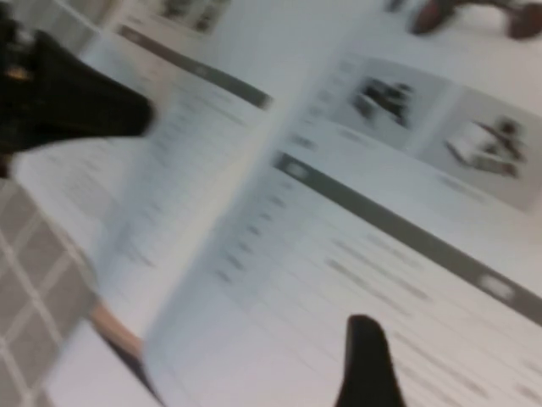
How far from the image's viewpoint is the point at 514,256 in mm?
172

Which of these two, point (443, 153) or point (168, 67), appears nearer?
point (443, 153)

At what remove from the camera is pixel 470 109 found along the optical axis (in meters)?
0.190

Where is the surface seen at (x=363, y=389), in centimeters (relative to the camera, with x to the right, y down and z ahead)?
(1.6, 2.9, 8.7)

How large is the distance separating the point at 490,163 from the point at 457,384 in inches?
3.00

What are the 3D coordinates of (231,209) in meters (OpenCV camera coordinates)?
(-0.018, -0.003, 0.243)

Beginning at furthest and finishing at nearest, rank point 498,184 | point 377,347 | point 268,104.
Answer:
point 268,104 → point 498,184 → point 377,347

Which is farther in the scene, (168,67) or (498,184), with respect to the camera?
(168,67)

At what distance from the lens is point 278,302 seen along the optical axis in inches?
8.15

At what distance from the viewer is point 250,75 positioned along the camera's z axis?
0.824 feet

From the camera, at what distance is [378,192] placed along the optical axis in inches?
7.73

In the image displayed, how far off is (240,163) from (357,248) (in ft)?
0.254

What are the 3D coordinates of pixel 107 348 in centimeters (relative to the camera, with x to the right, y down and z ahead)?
(-8.3, 6.8, 26.4)

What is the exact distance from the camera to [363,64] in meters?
0.225

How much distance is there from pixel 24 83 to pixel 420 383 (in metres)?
0.226

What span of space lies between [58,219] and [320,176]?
0.173 meters

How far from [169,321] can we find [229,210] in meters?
0.059

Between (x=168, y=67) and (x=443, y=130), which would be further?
(x=168, y=67)

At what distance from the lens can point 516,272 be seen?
17.1 centimetres

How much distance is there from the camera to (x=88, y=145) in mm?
307

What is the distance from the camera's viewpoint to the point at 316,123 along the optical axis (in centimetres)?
22.9

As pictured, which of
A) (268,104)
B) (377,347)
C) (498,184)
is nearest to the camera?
(377,347)

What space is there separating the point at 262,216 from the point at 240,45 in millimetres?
92
